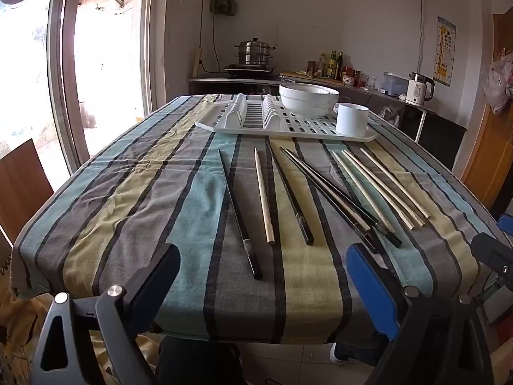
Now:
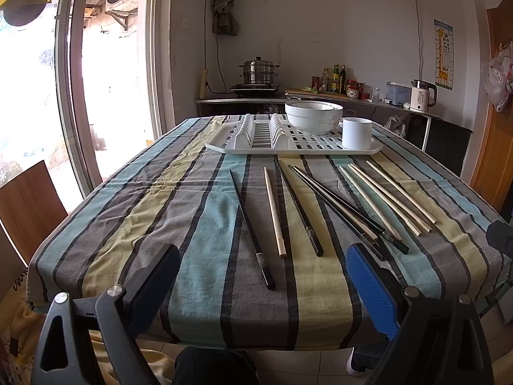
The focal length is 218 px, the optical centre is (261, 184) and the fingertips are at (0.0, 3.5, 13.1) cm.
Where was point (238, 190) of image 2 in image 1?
[227, 171]
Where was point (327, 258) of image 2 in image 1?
[317, 247]
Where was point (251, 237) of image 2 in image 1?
[237, 221]
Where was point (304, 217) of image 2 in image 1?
[295, 202]
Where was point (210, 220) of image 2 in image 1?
[195, 202]
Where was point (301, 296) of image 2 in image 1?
[289, 287]
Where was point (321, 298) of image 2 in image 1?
[310, 291]
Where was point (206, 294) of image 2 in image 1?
[188, 283]
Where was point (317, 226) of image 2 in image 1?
[307, 213]
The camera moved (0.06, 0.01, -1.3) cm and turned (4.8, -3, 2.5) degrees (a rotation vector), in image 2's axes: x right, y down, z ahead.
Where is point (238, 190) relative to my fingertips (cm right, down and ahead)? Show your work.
Same point in image 1: (227, 171)
Lens distortion: small
Without the rotation = (227, 171) rotated by (-4.8, 3, -2.5) degrees = (239, 191)
Shift in x = 239 - 238 = 1 px, too small to triangulate
Depth ~ 30.4 cm
Right of the camera = (x - centre x) * depth / focal length = (238 - 261) * 30.4 / 218 = -3.2 cm
Down from the camera = (y - centre y) * depth / focal length = (190 - 184) * 30.4 / 218 = 0.8 cm
From the fingertips = (right, down, depth) - fingertips = (-3.2, 0.8, 30.4) - (0.0, 3.5, 13.1) = (-3.2, -2.7, 17.3) cm
Would the fingertips close on that exact spot? no
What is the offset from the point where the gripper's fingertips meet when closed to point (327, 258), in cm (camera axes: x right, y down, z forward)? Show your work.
Same point in image 1: (317, 247)
Lens distortion: small
Without the rotation = (317, 247) rotated by (-4.8, 3, -2.5) degrees = (334, 266)
Shift in y = 266 - 258 = 8 px, too small to triangulate
Depth ~ 19.0 cm
Right of the camera ~ 6.2 cm
Down from the camera ~ 7.0 cm
From the fingertips = (right, down, depth) - fingertips = (6.2, 7.0, 19.0) - (0.0, 3.5, 13.1) = (6.2, 3.5, 5.9) cm
Would the fingertips close on that exact spot? no
